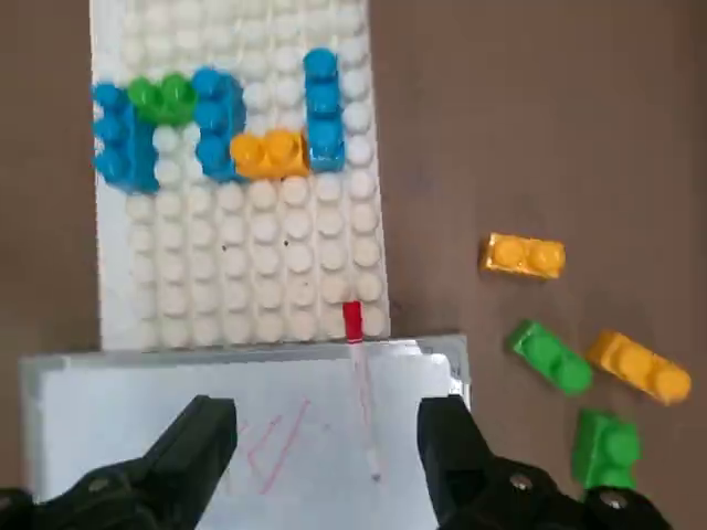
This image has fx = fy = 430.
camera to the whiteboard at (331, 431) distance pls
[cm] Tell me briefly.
Approximately 39.4 centimeters.
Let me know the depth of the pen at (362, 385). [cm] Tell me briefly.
The camera is 39.2 centimeters from the pen at (362, 385).
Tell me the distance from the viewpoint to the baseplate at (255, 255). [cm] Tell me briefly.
That's 39.9 centimeters.
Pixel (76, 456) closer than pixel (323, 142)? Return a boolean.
False
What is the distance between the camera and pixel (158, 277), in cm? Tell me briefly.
41.5 centimeters.
